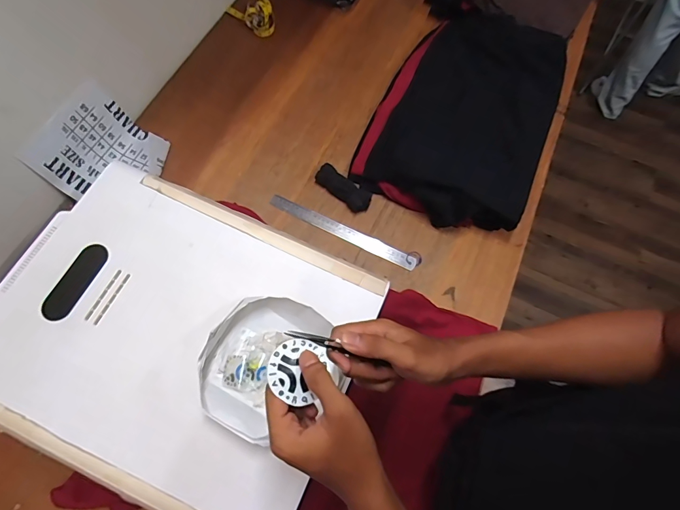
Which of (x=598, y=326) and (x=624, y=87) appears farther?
(x=624, y=87)

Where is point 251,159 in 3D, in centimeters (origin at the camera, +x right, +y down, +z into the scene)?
(-19.6, -21.1, 84.5)

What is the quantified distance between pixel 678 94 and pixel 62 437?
2827 mm

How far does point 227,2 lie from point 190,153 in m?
0.55

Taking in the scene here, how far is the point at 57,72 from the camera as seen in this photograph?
0.72 m

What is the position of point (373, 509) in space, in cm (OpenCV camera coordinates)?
(2.7, 20.6, 31.5)

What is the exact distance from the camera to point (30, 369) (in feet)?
1.70

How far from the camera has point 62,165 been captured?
0.76m

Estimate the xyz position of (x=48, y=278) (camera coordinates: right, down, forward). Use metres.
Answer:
(-0.431, 0.034, 0.565)

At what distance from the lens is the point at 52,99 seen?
709mm

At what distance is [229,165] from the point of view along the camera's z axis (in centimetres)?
83.6

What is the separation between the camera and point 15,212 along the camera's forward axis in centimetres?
71.2

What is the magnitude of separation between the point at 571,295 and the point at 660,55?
3.688ft

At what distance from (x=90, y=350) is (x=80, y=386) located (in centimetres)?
4.7

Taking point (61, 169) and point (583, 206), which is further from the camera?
point (583, 206)

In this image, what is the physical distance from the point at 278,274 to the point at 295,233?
23.4 cm

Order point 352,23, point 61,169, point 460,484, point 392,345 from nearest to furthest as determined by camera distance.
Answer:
point 392,345 < point 460,484 < point 61,169 < point 352,23

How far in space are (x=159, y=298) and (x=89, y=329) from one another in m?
0.10

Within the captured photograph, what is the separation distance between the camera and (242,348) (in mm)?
532

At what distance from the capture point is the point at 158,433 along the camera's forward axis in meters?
0.51

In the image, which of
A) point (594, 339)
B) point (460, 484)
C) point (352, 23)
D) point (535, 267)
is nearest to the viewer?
point (594, 339)

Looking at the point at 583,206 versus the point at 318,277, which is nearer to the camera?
the point at 318,277

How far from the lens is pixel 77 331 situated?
540 mm
